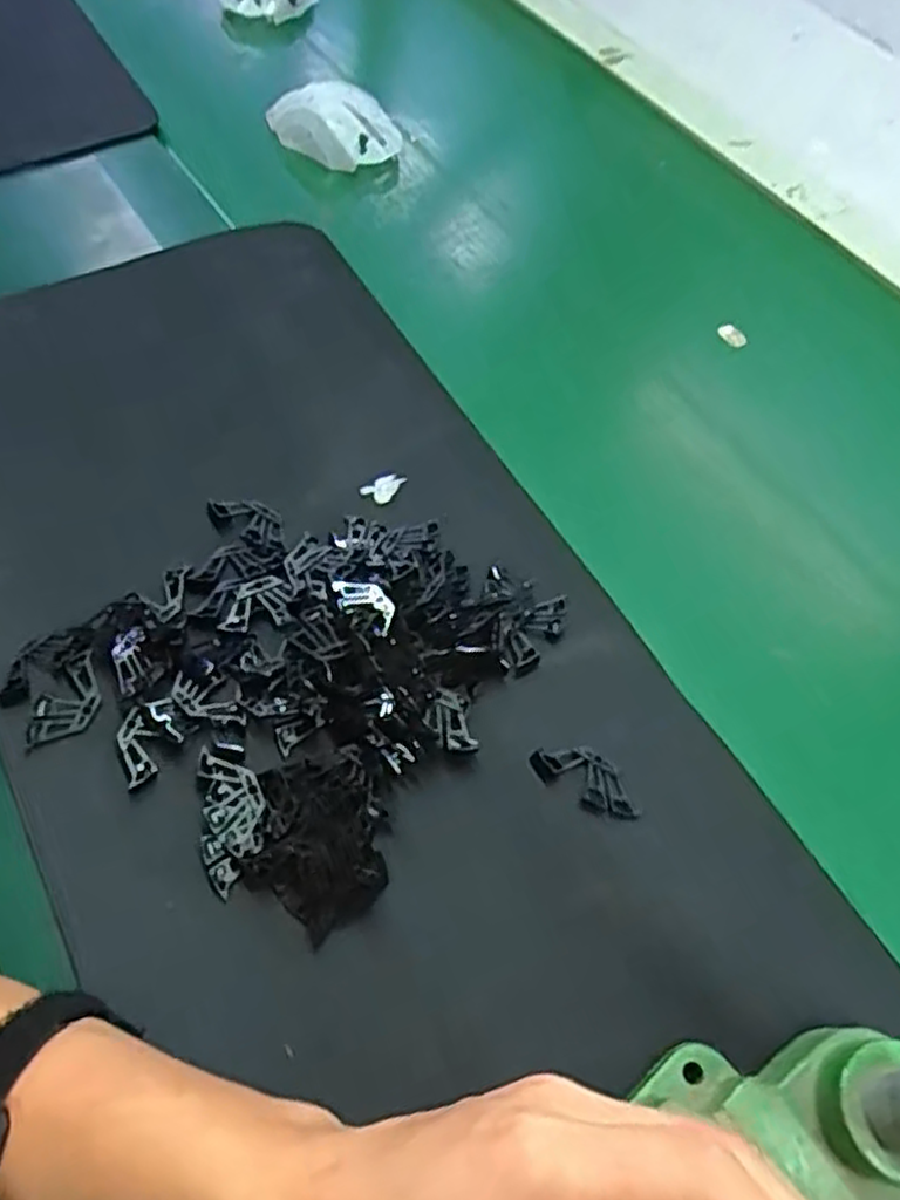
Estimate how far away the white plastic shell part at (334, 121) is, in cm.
67.8
